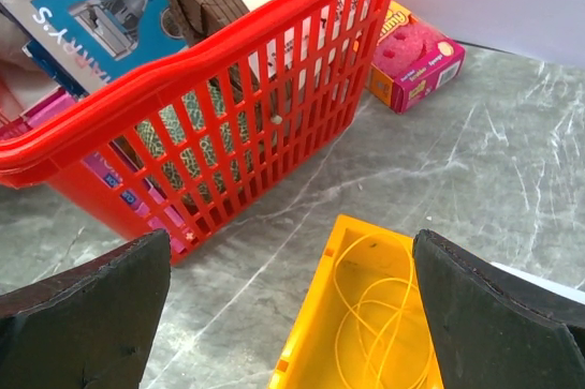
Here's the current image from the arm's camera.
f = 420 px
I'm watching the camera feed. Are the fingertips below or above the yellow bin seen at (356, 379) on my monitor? above
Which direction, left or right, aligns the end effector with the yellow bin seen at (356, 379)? right
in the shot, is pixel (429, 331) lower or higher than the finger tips lower
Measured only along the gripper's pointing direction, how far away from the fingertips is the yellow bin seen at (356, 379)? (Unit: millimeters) approximately 19 mm
